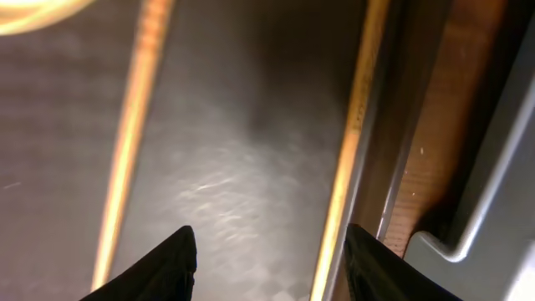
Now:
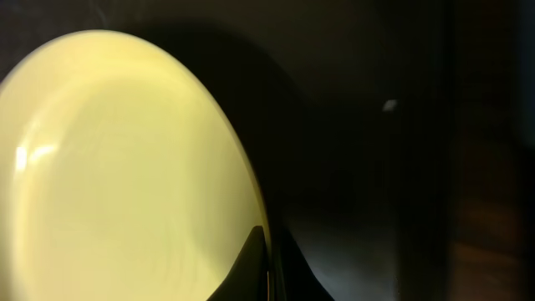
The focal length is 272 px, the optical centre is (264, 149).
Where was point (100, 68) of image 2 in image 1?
out of view
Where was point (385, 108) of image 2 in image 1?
out of view
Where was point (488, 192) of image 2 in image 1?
out of view
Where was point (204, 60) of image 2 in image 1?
out of view
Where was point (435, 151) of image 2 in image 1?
out of view
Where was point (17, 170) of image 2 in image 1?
out of view
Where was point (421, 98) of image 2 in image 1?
out of view
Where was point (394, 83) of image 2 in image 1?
out of view
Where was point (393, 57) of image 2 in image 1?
out of view
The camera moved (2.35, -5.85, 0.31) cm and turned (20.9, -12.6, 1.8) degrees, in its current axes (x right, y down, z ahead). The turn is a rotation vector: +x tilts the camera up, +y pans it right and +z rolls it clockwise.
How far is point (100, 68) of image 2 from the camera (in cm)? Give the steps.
Match in image 1: out of view, so can't triangulate
Depth ≈ 14.5 cm
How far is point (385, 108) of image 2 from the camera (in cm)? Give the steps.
Match in image 1: out of view, so can't triangulate
Depth ≈ 12.3 cm
